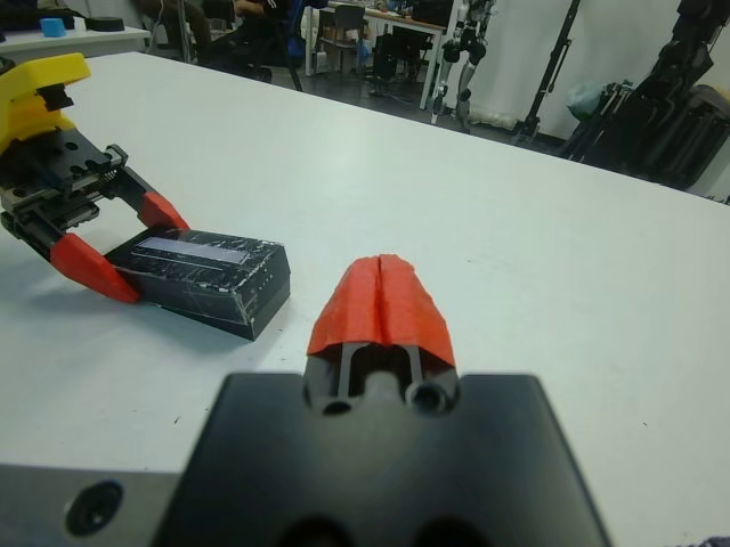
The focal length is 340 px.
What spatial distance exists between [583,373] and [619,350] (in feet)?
0.164

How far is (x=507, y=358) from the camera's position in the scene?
9.34 inches

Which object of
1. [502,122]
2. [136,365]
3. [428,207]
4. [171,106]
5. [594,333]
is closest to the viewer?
[136,365]

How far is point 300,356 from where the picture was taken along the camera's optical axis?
21.3cm

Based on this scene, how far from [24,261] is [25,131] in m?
0.101

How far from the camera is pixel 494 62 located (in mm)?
2854

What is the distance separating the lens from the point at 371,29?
3.286m

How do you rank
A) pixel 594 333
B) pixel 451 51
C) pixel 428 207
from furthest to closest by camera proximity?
1. pixel 451 51
2. pixel 428 207
3. pixel 594 333

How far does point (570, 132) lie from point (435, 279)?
3327 mm

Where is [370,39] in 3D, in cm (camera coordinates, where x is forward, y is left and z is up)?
(335.3, 6.1, 253.8)

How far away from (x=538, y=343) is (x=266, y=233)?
0.243m

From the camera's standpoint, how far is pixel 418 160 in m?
0.486

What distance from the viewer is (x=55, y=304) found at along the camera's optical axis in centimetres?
21.4

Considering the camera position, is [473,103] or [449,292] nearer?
[449,292]

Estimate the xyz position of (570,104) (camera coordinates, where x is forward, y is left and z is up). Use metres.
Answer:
(2.589, -1.490, 1.465)

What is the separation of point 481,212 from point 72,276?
0.371 meters

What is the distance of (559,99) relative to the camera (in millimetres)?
2792

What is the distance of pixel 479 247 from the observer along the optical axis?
33.9 centimetres

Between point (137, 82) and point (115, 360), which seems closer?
point (115, 360)

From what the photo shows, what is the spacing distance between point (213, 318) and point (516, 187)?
0.418 m

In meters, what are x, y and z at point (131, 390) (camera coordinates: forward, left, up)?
(0.181, 0.131, -0.051)

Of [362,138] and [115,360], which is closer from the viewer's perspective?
[115,360]

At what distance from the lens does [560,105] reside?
2.807 meters
